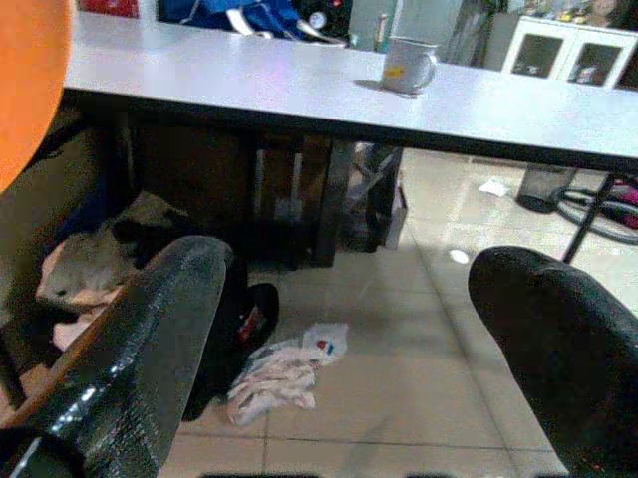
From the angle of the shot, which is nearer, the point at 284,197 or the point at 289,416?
the point at 289,416

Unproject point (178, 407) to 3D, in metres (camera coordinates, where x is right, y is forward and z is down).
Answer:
(-0.026, 0.073, 0.032)

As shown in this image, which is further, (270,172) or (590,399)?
(270,172)

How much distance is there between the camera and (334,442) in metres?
0.839

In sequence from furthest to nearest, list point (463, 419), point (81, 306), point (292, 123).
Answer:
point (463, 419) → point (81, 306) → point (292, 123)

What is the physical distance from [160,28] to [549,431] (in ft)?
3.410

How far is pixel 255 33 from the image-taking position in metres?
1.032

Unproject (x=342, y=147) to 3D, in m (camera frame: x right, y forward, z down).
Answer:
(0.063, 1.130, -0.245)

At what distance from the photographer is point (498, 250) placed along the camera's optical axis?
102 mm

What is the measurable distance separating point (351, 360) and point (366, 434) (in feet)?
0.633

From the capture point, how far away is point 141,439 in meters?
0.061

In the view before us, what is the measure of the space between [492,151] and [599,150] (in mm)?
128

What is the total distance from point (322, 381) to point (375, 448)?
18.8cm

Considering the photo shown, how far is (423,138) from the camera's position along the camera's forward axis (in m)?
0.460

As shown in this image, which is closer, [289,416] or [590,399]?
[590,399]

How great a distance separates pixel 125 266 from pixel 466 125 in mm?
720

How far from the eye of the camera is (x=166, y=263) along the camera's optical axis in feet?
0.253

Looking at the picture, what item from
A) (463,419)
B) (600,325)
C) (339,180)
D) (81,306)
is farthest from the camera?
(339,180)

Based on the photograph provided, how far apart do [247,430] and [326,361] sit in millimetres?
253

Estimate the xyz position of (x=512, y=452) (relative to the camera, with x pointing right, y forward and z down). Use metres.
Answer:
(0.416, 0.866, 0.470)

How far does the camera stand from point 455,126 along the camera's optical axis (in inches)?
18.96

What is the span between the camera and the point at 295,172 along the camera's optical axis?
124.8 centimetres

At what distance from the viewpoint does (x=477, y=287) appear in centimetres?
10.3
